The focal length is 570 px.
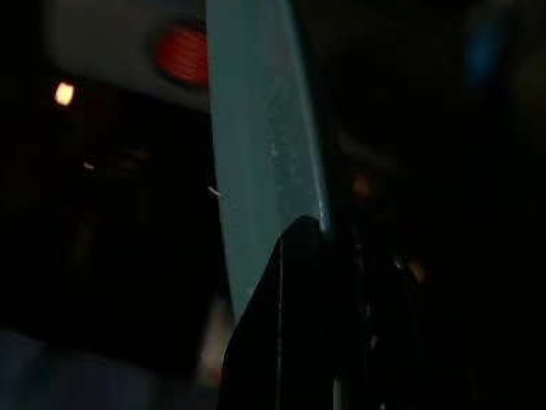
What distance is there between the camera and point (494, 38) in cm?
34.8

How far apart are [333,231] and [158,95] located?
280mm

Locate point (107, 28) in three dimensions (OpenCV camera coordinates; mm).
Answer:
(-97, -104, 328)

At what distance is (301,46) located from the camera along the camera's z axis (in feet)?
0.348

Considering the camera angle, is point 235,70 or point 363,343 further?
point 235,70

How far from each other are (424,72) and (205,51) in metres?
0.136

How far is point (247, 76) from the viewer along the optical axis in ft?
0.675

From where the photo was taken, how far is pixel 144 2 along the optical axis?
1.050 feet

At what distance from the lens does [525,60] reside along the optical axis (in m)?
0.335

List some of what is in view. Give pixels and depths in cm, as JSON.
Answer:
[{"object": "plate", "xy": [259, 153], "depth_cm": 20.1}]

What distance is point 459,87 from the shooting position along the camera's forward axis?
1.161 ft

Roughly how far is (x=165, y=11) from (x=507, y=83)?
0.687 ft

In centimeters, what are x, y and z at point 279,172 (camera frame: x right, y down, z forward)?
(0.2, -1.1, 18.0)

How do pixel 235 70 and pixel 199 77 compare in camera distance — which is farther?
pixel 199 77

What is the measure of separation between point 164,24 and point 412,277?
27.9 cm

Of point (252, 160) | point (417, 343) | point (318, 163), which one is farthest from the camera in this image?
point (252, 160)

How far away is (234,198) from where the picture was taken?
9.45 inches

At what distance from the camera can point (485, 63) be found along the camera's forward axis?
34.9 cm
